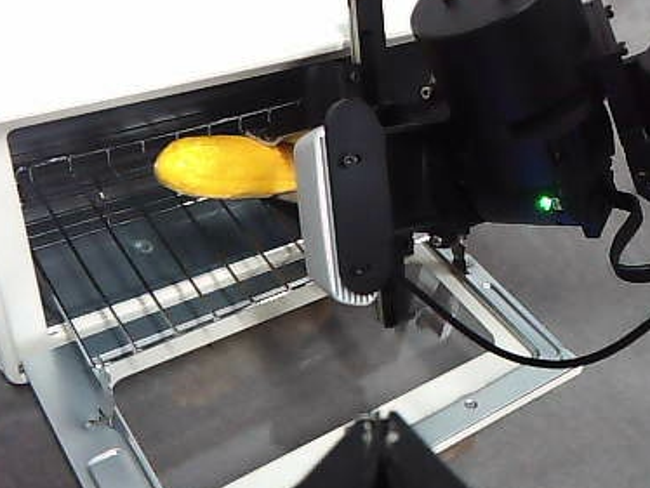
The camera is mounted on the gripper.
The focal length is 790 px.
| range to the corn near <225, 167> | 38 cm |
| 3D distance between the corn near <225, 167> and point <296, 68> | 6 cm |
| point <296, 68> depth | 40 cm |
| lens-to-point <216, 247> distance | 50 cm |
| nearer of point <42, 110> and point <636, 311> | point <42, 110> |
